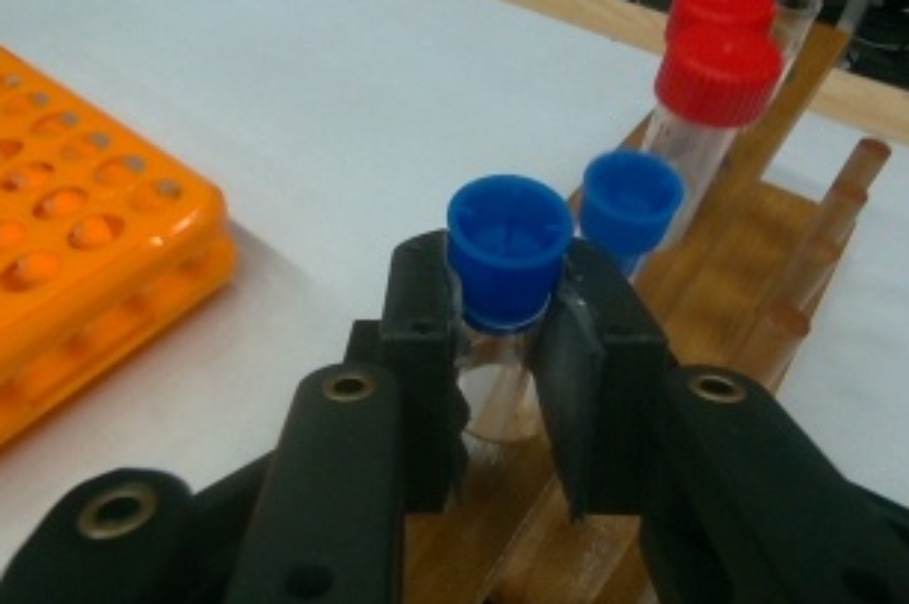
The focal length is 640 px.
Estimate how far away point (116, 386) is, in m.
0.220
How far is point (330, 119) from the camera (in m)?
0.333
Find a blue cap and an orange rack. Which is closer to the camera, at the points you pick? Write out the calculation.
Blue cap: at (507, 217), depth ~ 8.7 cm
Orange rack: at (16, 238), depth ~ 20.5 cm
Depths: 8.7 < 20.5
Closer to the camera: blue cap
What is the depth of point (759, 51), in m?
0.117
